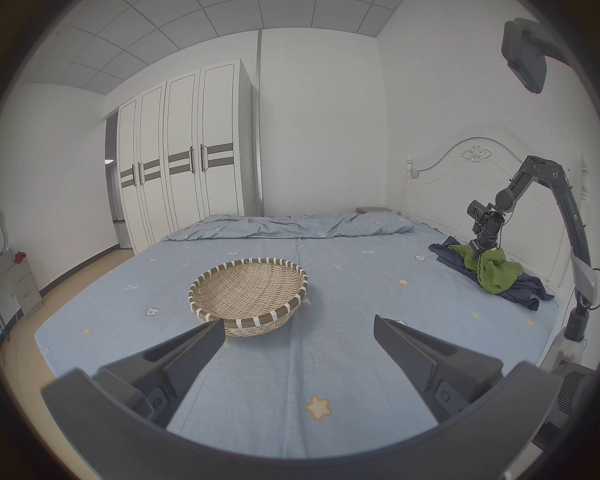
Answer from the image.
Input: From the camera's point of view, is the surface at x=261, y=174 more than 1 metre away?
Output: yes
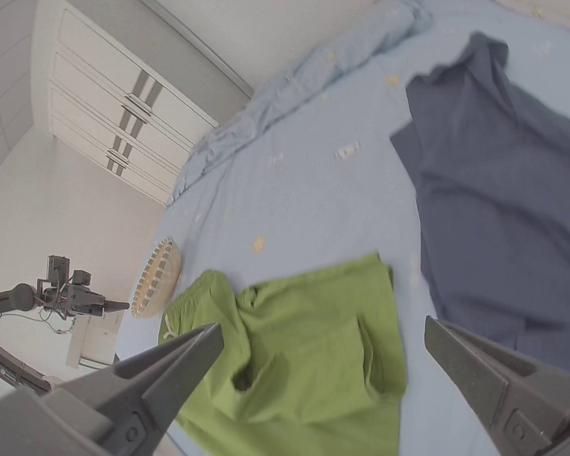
Input: From the camera's point of view, is the surface at x=293, y=49 more than 3 metres away?
Output: no
